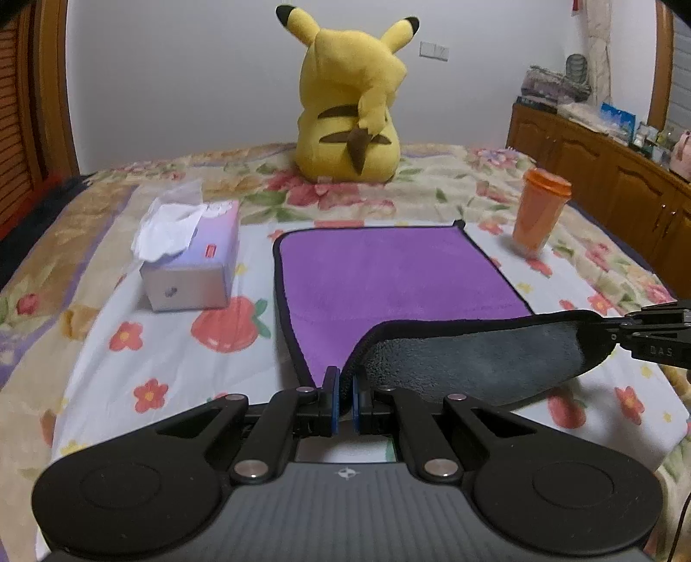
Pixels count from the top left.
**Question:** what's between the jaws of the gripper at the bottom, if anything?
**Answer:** the black edge of a purple and grey cloth seems to be between them.

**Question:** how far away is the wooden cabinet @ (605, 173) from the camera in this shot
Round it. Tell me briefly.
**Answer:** Estimated at 104cm.

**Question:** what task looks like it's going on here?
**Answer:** folding a cloth

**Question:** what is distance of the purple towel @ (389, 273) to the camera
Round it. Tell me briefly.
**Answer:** The purple towel @ (389, 273) sits about 38cm away.

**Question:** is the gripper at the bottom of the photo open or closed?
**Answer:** it's almost fully closed.

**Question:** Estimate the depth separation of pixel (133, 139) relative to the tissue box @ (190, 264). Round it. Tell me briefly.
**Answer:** Depth difference is 96cm.

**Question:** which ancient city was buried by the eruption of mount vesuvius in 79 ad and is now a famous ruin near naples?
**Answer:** that was pompeii.

